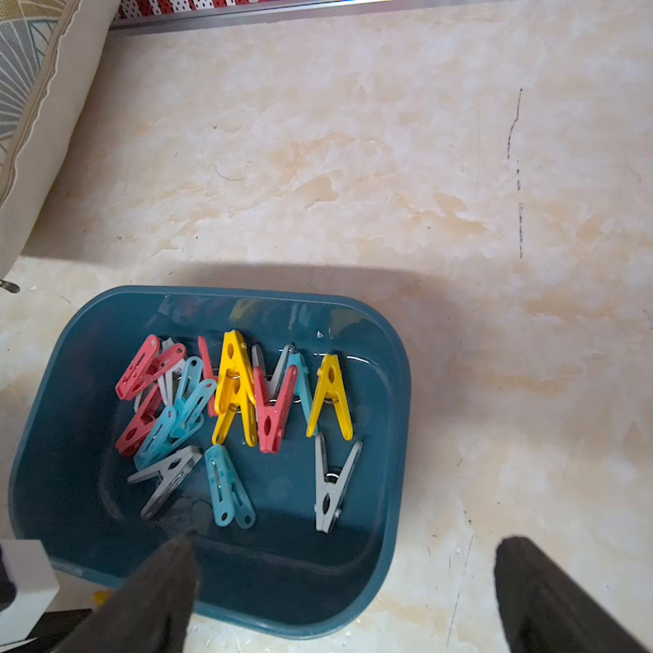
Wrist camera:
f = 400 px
100 mm forward along the gripper axis — would that still leave it short of the red clothespin at <138, 429>? Answer in JSON.

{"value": true}

Need the left-right offset of the yellow clothespin at <330, 385> wrt the fingertips. Give it in millimetres. Answer in JSON. Use signs: + is right.

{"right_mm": -7}

How far ahead, along the approach direction, is the yellow clothespin at <330, 385> from the gripper fingers in millimetres? Answer in JSON.

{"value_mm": 167}

Does aligning the hand with the red clothespin at <138, 429> involve moving right? Answer in JSON.

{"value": false}

